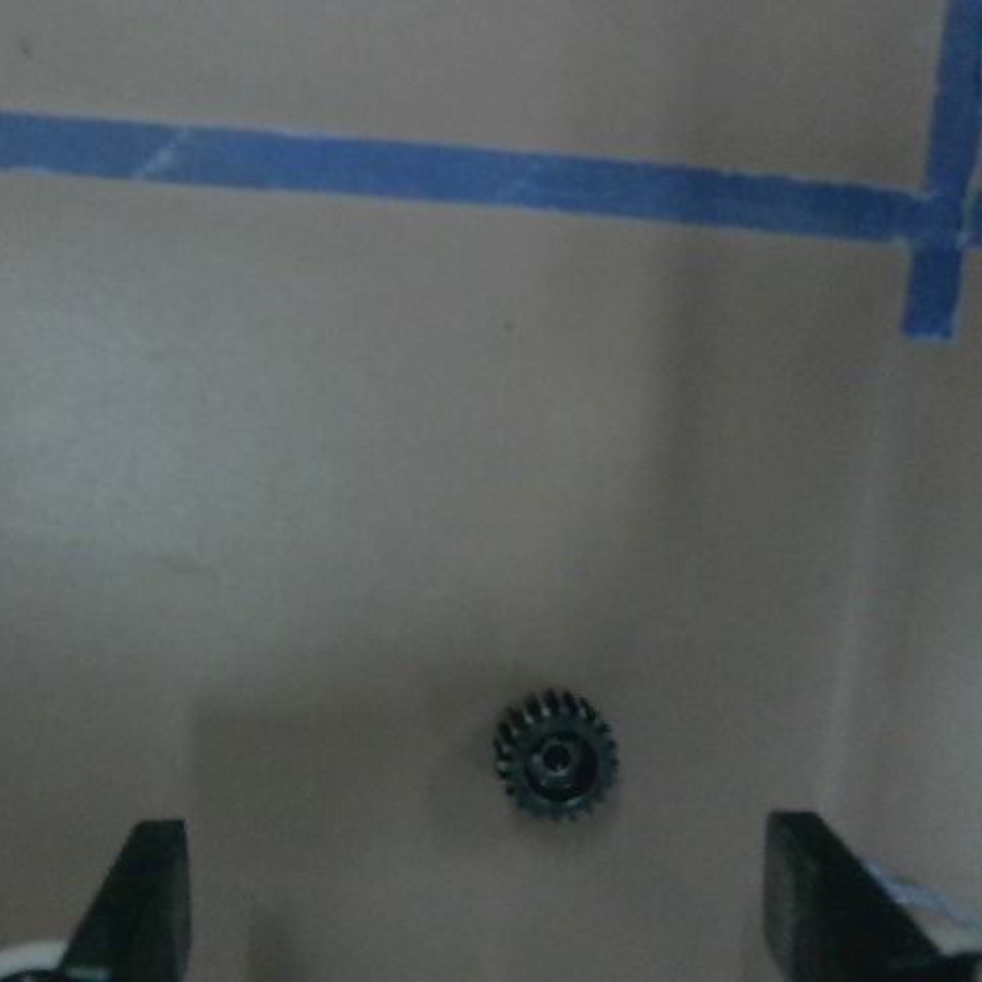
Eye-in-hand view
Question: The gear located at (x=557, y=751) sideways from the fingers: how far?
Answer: 17 mm right.

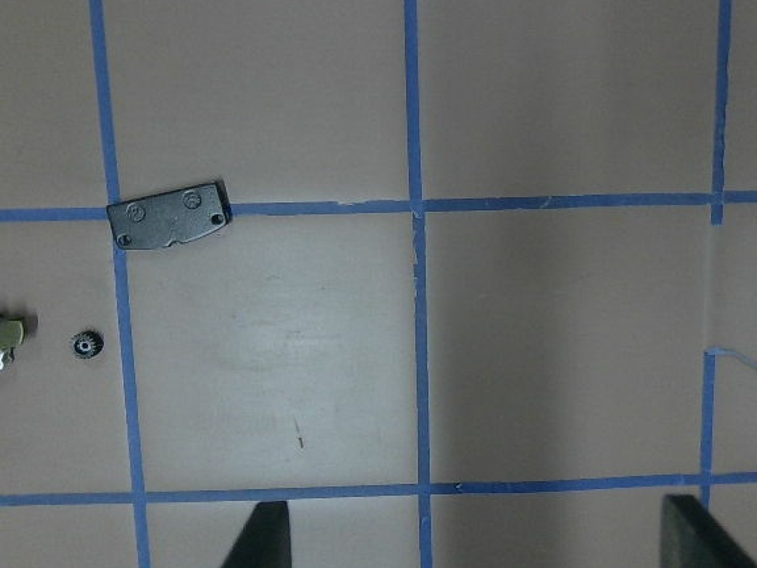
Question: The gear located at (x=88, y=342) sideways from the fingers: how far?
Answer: 285 mm left.

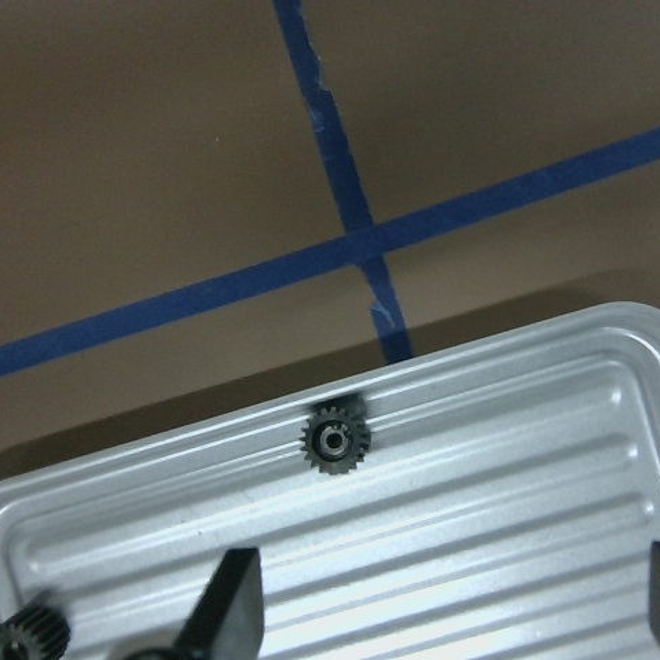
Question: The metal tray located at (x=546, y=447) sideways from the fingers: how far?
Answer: 36 mm right.

